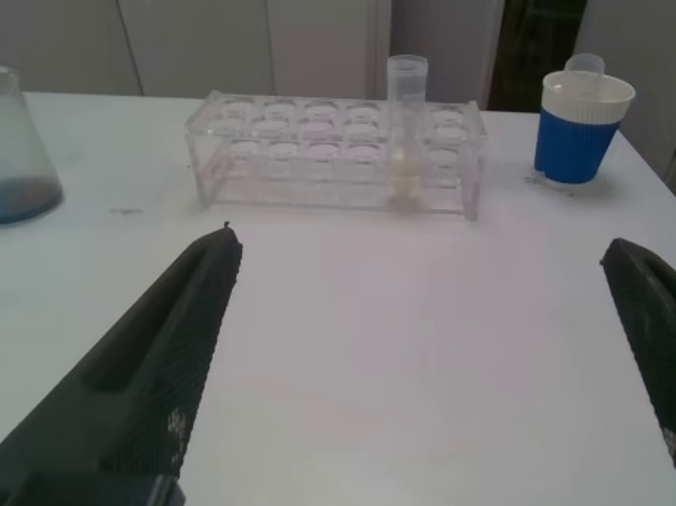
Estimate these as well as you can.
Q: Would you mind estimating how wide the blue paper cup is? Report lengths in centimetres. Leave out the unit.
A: 6.5
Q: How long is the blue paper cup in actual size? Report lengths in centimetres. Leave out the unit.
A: 9.8
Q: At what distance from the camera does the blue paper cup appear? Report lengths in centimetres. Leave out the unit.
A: 40.2
